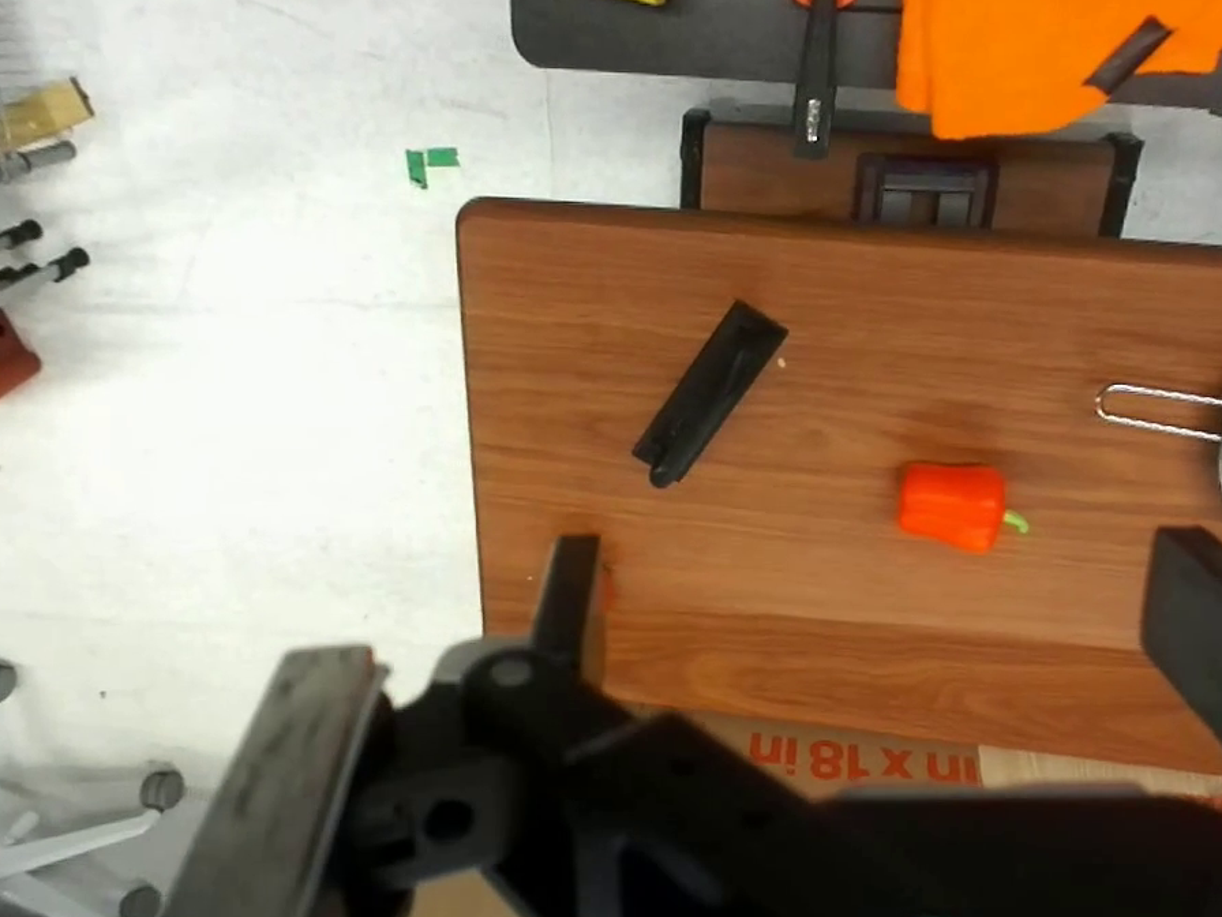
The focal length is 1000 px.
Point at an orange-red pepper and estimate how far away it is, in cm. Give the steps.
Position in the image: (956, 512)
Edges: (901, 505), (1010, 511)
Span in pixels = sqrt((1010 - 901)**2 + (511 - 505)**2) = 109 px
Real span ~ 5.9 cm
Depth = focal length * real span / span in pixels = 1000 * 5.9 / 109 = 54.1 cm
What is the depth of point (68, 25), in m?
1.274
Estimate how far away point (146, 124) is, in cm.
132.2
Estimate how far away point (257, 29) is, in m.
1.246
